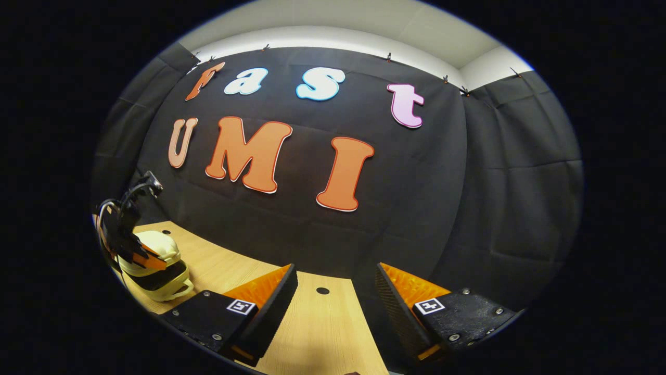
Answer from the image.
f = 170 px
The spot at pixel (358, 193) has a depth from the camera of 61.2 centimetres.
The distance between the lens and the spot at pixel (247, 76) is 56.5 centimetres.
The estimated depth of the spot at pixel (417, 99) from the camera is 59.4 centimetres.
